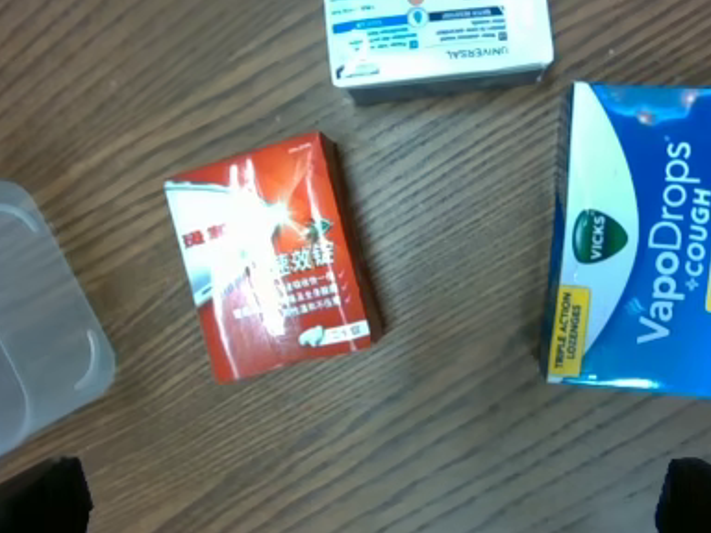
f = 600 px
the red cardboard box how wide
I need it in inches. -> 2.7
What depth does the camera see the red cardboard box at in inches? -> 9.4
